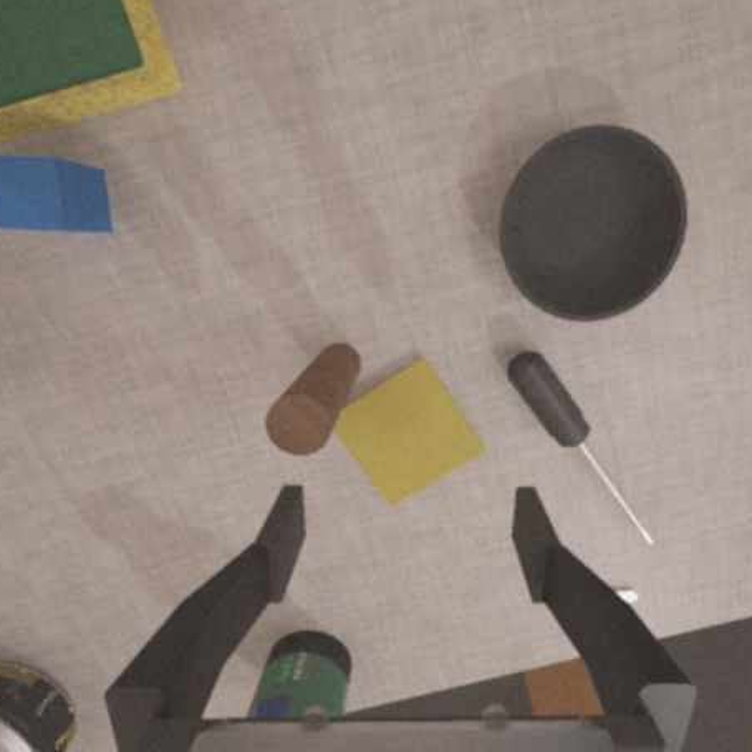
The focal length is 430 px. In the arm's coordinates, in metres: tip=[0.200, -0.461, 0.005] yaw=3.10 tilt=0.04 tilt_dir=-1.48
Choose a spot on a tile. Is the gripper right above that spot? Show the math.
Tile: pixel (408, 433)
Spot straight below the gripper: (411, 434)
Gap right in the picture ≈ -0.002 m
Gap up in the picture ≈ 0.001 m
Picture right, in the arm's axes = (cos(yaw), sin(yaw)) = (cos(3.10), sin(3.10)) = (-0.999, 0.042)
Picture up, in the arm's axes = (-sin(yaw), cos(yaw)) = (-0.042, -0.999)
Move = gap right × picture right + gap up × picture up = -0.002 × (-0.999, 0.042) + 0.001 × (-0.042, -0.999) = (0.002, -0.001) m
New position = tip + move = (0.200, -0.461) + (0.002, -0.001) = (0.202, -0.462) m
Distance to move = √(0.002² + (-0.001)²) = 0.002 m
Lined up (within 0.02 m)? 0.002 < 0.02, so yes
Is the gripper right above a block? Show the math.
Block: pixel (47, 194)
Spot straight below the gripper: (411, 434)
Gap right in the picture ≈ -0.147 m
Gap up in the picture ≈ 0.112 m
Picture right, in the arm's axes = (cos(yaw), sin(yaw)) = (cos(3.10), sin(3.10)) = (-0.999, 0.042)
Picture up, in the arm's axes = (-sin(yaw), cos(yaw)) = (-0.042, -0.999)
Move = gap right × picture right + gap up × picture up = -0.147 × (-0.999, 0.042) + 0.112 × (-0.042, -0.999) = (0.142, -0.118) m
New position = tip + move = (0.200, -0.461) + (0.142, -0.118) = (0.342, -0.579) m
Distance to move = √(0.142² + (-0.118)²) = 0.185 m
Lined up (within 0.02 m)? 0.185 ≥ 0.02, so no
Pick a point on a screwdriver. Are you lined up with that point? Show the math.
Screwdriver: pixel (559, 414)
Spot straight below the gripper: (411, 434)
Gap right in the picture ≈ 0.070 m
Gap up in the picture ≈ 0.018 m
Picture right, in the arm's axes = (cos(yaw), sin(yaw)) = (cos(3.10), sin(3.10)) = (-0.999, 0.042)
Picture up, in the arm's axes = (-sin(yaw), cos(yaw)) = (-0.042, -0.999)
Move = gap right × picture right + gap up × picture up = 0.070 × (-0.999, 0.042) + 0.018 × (-0.042, -0.999) = (-0.071, -0.015) m
New position = tip + move = (0.200, -0.461) + (-0.071, -0.015) = (0.129, -0.476) m
Distance to move = √((-0.071)² + (-0.015)²) = 0.073 m
Lined up (within 0.02 m)? 0.073 ≥ 0.02, so no
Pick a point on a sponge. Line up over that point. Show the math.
Sponge: pixel (24, 42)
Spot straight below the gripper: (411, 434)
Gap right in the picture ≈ -0.141 m
Gap up in the picture ≈ 0.163 m
Picture right, in the arm's axes = (cos(yaw), sin(yaw)) = (cos(3.10), sin(3.10)) = (-0.999, 0.042)
Picture up, in the arm's axes = (-sin(yaw), cos(yaw)) = (-0.042, -0.999)
Move = gap right × picture right + gap up × picture up = -0.141 × (-0.999, 0.042) + 0.163 × (-0.042, -0.999) = (0.134, -0.169) m
New position = tip + move = (0.200, -0.461) + (0.134, -0.169) = (0.334, -0.630) m
Distance to move = √(0.134² + (-0.169)²) = 0.216 m
Already lined up (within 0.02 m)? 0.216 ≥ 0.02, so no
